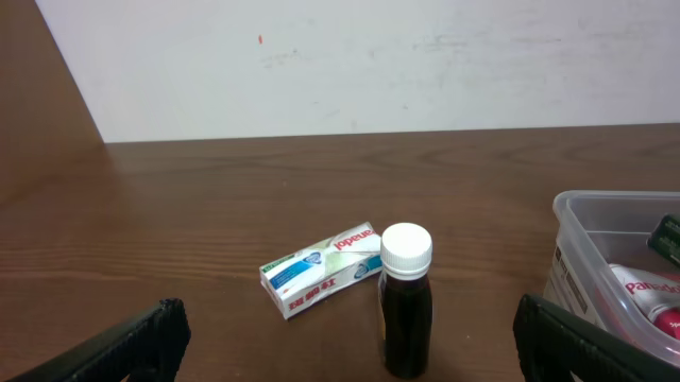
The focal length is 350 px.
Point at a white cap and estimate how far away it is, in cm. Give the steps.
Pixel: (407, 240)
Edges: (406, 223), (406, 279)
Size in pixels = 279 - 223 = 56 px
Actual size ≈ 3.3 cm
Distance = focal length · actual size / size in pixels = 350 · 3.3 / 56 = 20.6 cm
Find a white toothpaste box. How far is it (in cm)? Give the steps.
Pixel: (308, 275)
Edges: (313, 245), (336, 291)
Size in pixels = √((336 - 313)² + (291 - 245)²) = 51 px
Actual size ≈ 4.5 cm
Distance = focal length · actual size / size in pixels = 350 · 4.5 / 51 = 30.9 cm
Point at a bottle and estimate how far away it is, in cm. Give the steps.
Pixel: (405, 295)
Edges: (379, 300), (431, 300)
Size in pixels = 431 - 379 = 52 px
Actual size ≈ 3.1 cm
Distance = focal length · actual size / size in pixels = 350 · 3.1 / 52 = 20.9 cm
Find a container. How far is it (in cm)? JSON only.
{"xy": [610, 219], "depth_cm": 24.8}
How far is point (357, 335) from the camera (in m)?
0.27
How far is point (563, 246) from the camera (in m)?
0.23
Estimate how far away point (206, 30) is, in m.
0.56
